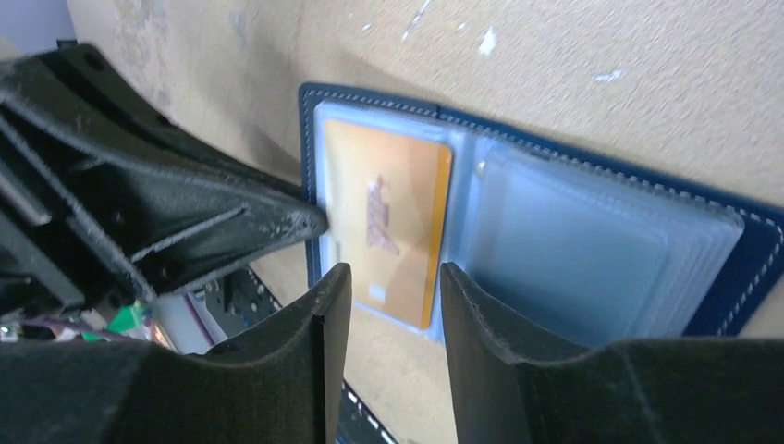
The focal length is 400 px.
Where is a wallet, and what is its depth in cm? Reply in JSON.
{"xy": [621, 252], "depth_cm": 10.6}
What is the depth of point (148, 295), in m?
0.170
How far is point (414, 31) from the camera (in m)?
0.137
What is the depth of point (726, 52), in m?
0.085
